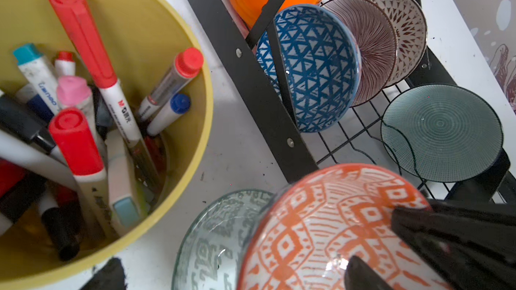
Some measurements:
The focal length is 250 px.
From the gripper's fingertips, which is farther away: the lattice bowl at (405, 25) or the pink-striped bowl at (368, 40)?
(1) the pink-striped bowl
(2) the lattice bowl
2
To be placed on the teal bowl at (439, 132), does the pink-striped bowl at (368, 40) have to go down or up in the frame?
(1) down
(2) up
1
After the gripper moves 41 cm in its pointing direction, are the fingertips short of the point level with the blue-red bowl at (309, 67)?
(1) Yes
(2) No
2
